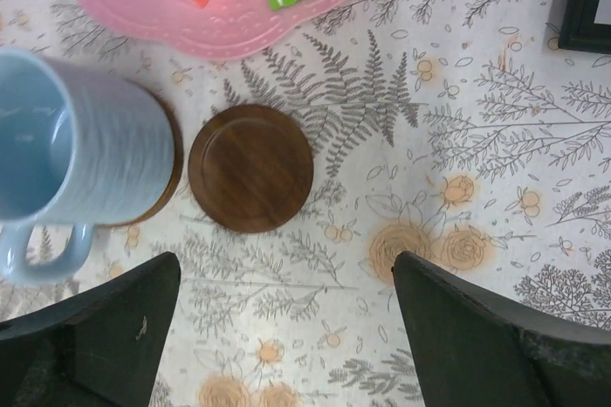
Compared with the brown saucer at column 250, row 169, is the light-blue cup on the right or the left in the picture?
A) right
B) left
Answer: B)
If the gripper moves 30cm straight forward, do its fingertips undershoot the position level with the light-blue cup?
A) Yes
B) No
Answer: B)
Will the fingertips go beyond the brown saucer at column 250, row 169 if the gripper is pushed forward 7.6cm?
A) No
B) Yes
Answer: A)
